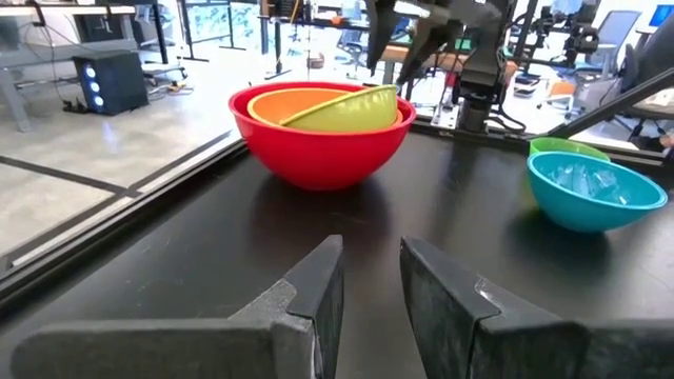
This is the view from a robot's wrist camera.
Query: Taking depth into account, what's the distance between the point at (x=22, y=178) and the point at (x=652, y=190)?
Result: about 2.518 m
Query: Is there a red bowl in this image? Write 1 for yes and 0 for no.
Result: 1
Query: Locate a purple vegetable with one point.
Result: purple vegetable not visible
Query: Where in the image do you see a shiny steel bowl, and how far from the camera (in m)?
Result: not in frame
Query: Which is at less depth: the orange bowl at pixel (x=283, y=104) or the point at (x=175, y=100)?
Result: the orange bowl at pixel (x=283, y=104)
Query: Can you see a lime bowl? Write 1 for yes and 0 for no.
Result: 1
